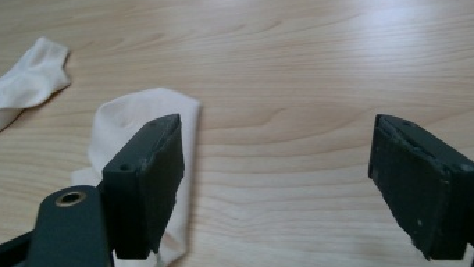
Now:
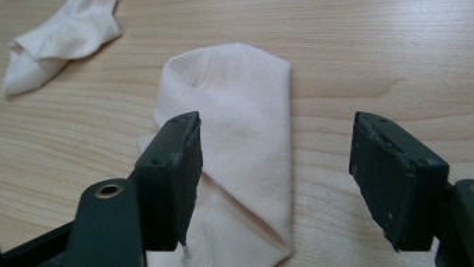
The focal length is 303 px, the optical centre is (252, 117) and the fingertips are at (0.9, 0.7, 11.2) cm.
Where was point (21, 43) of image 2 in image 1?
out of view
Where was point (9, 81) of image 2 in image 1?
out of view
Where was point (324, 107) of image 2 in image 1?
[223, 136]
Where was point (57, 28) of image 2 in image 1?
[12, 81]
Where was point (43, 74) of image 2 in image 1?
out of view
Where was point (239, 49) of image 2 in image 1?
[160, 93]
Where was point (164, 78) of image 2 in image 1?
[96, 122]
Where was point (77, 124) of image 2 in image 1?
[26, 165]
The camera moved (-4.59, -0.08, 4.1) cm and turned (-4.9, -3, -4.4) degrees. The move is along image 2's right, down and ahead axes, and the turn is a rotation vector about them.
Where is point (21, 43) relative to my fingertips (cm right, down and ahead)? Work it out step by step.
In image 1: out of view, so can't triangulate
Estimated depth ≈ 24.9 cm
Right of the camera ≈ -19.2 cm
Down from the camera ≈ -6.2 cm
Offset = (right, down, depth) - fingertips = (-19.2, -6.2, 24.9) - (0.9, 0.7, 11.2) = (-20.1, -6.9, 13.7) cm
Would the fingertips close on that exact spot? no
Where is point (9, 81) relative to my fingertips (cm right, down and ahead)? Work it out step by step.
In image 1: out of view, so can't triangulate
Estimated depth ≈ 23.7 cm
Right of the camera ≈ -19.2 cm
Down from the camera ≈ -2.9 cm
Offset = (right, down, depth) - fingertips = (-19.2, -2.9, 23.7) - (0.9, 0.7, 11.2) = (-20.1, -3.6, 12.5) cm
Would the fingertips close on that exact spot? no
